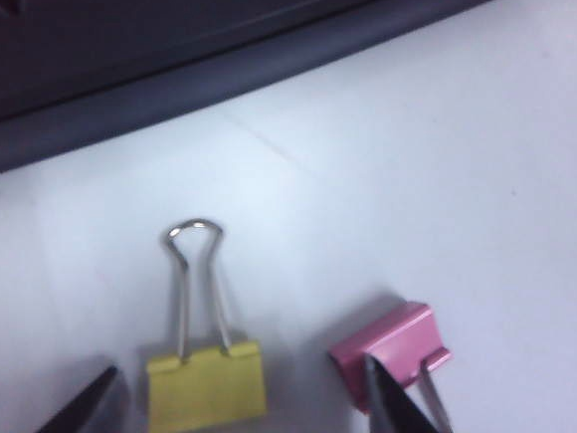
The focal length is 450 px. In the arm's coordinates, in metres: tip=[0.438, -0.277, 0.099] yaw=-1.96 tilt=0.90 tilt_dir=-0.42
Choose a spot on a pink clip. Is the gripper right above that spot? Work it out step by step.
Pink clip: pixel (404, 338)
Spot straight below the gripper: (244, 376)
Error right in the picture ≈ 0.036 m
Error up in the picture ≈ 0.008 m
Picture right, in the arm's axes = (cos(yaw), sin(yaw)) = (cos(-1.96), sin(-1.96)) = (-0.379, -0.925)
Picture up, in the arm's axes = (-sin(yaw), cos(yaw)) = (0.925, -0.379)
Move = error right · picture right + error up · picture up = 0.036 · (-0.379, -0.925) + 0.008 · (0.925, -0.379) = (-0.006, -0.036) m
Goal = tip + move = (0.438, -0.277) + (-0.006, -0.036) = (0.432, -0.313) m
Distance to move = √((-0.006)² + (-0.036)²) = 0.036 m
Lined up (within 0.02 m)? 0.036 ≥ 0.02, so no
